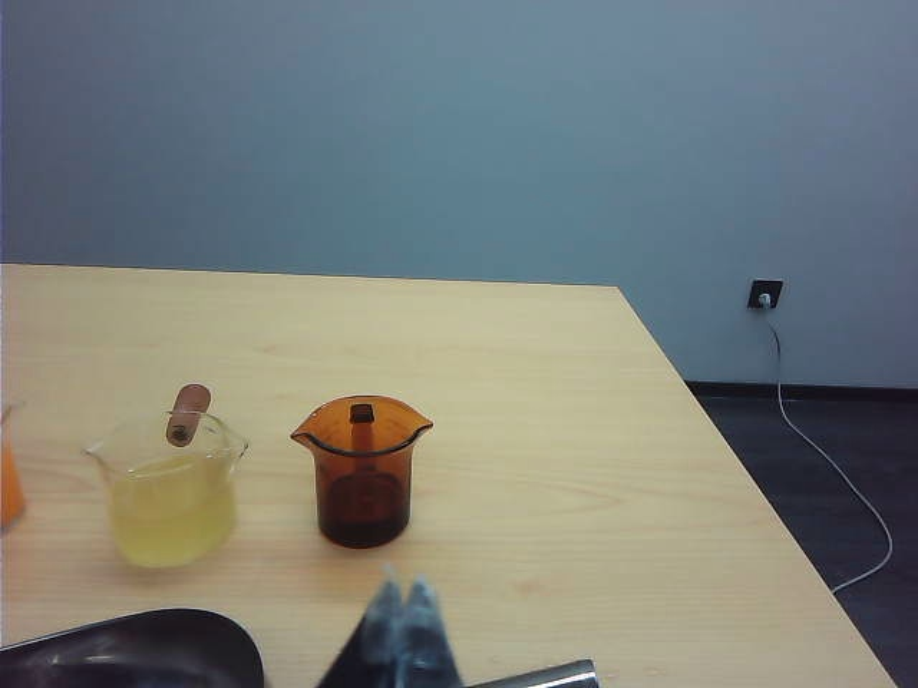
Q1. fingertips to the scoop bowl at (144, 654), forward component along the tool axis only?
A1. 73 mm

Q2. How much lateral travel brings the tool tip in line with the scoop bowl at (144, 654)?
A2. 105 mm left

